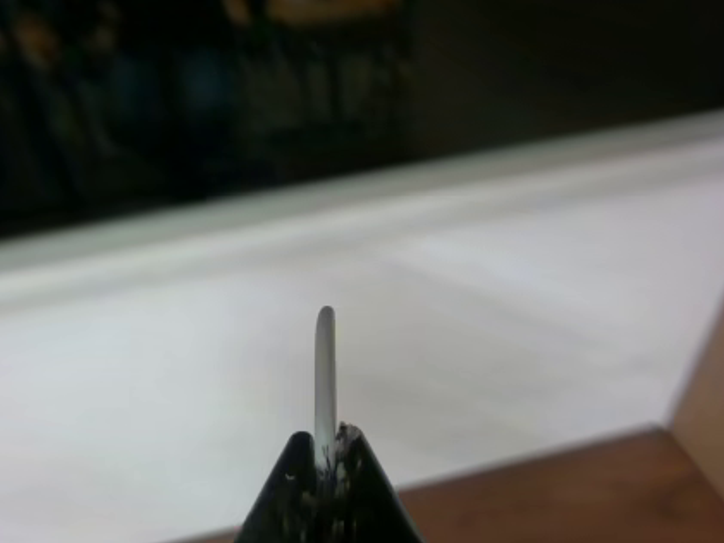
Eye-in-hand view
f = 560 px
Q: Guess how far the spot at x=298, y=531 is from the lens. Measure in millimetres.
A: 64
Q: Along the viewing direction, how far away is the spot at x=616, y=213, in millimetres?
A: 486
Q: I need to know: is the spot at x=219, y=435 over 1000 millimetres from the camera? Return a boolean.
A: False
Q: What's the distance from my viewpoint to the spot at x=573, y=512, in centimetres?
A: 62.2
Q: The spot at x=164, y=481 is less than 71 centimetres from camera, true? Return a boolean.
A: True
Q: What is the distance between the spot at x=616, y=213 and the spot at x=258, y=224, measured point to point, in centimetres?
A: 29.9
